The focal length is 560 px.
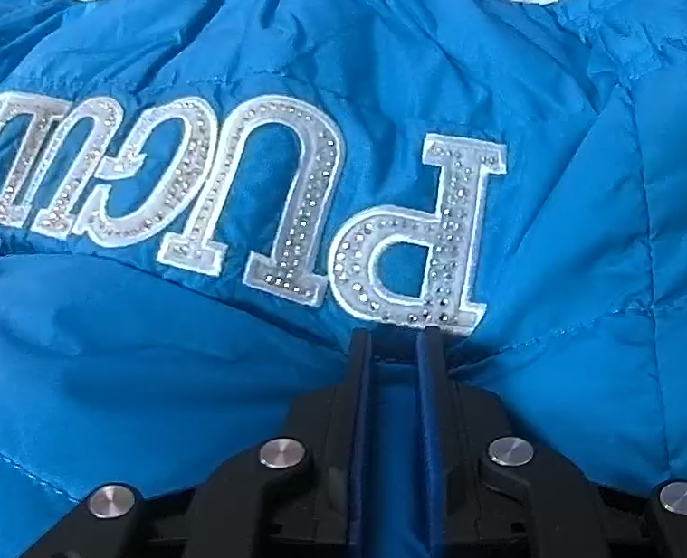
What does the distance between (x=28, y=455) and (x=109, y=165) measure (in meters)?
0.11

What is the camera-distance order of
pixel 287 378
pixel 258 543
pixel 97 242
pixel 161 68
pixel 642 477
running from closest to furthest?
pixel 258 543 < pixel 642 477 < pixel 287 378 < pixel 97 242 < pixel 161 68

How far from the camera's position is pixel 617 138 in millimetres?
142

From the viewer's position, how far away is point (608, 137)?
0.474 ft

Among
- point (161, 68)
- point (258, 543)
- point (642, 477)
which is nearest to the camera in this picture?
point (258, 543)

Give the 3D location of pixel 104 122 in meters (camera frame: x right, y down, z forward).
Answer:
(-0.092, -0.057, 0.193)

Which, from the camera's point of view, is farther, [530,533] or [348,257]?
[348,257]

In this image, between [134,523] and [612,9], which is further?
[612,9]

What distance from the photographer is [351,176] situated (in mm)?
165

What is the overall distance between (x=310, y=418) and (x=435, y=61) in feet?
0.45

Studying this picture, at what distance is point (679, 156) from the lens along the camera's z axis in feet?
0.43

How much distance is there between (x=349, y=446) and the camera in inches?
3.57

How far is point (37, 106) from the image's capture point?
0.682ft

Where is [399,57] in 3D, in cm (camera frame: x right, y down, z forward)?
(1.9, -7.9, 18.7)

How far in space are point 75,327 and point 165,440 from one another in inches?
1.76

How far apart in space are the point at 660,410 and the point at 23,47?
300mm

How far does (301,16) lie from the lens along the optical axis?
0.647ft

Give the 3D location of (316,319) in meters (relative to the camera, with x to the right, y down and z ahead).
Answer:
(-0.007, 0.011, 0.150)

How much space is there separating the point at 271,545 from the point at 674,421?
0.09m

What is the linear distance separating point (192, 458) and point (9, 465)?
45 mm

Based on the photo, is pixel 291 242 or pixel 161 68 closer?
pixel 291 242

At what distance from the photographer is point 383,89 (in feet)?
0.60

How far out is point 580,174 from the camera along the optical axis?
0.14 meters
